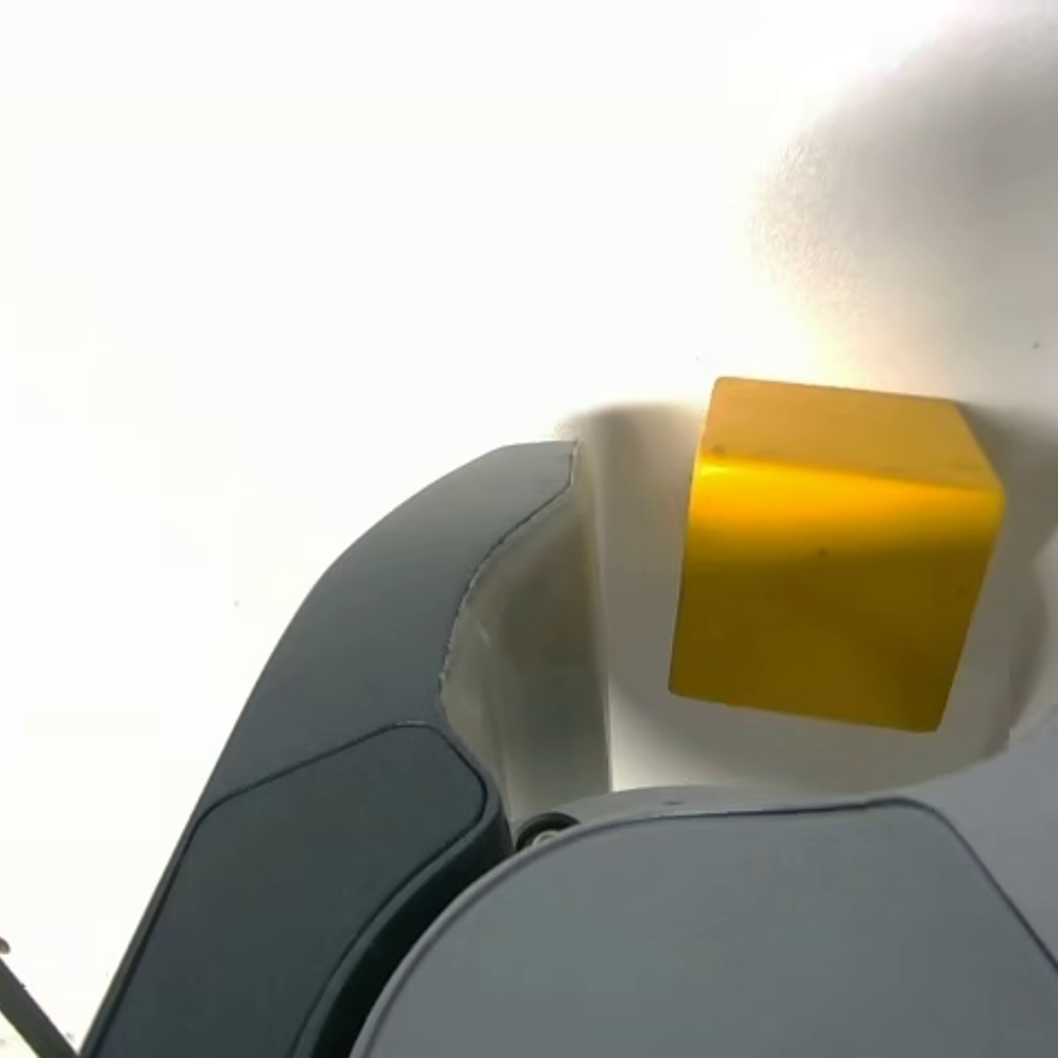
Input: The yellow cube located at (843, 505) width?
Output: 3.8 centimeters
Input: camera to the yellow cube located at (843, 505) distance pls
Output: 11.0 centimeters
